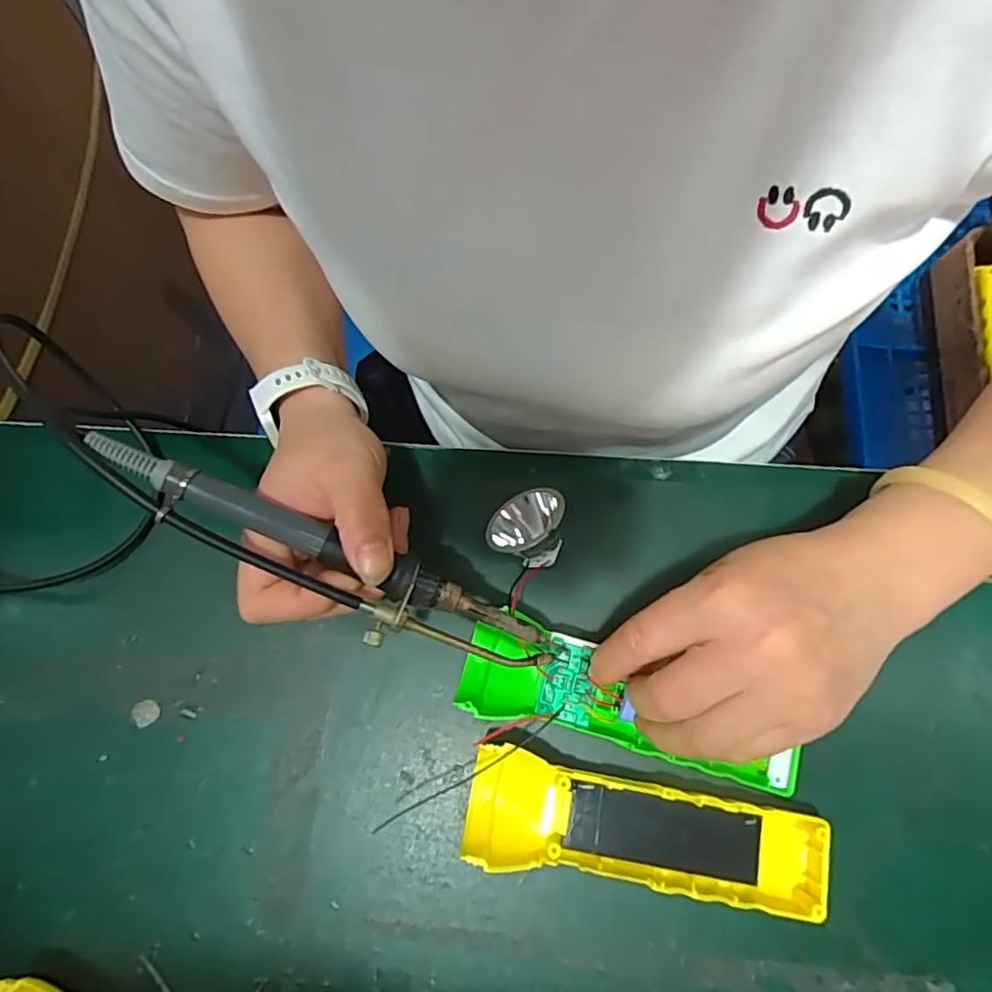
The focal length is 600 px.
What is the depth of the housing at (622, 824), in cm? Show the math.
Edge pixels: (468, 803), (830, 861)
Real size across the view ≈ 17.1 cm
Size in the image = √((830 - 468)² + (861 - 803)²) = 367 px
Depth = focal length · real size / size in the image = 600 · 17.1 / 367 = 28.0 cm
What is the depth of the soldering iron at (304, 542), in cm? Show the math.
Edge pixels: (89, 432), (552, 648)
Real size across the view ≈ 21.8 cm
Size in the image = √((552 - 89)² + (648 - 432)²) = 511 px
Depth = focal length · real size / size in the image = 600 · 21.8 / 511 = 25.6 cm
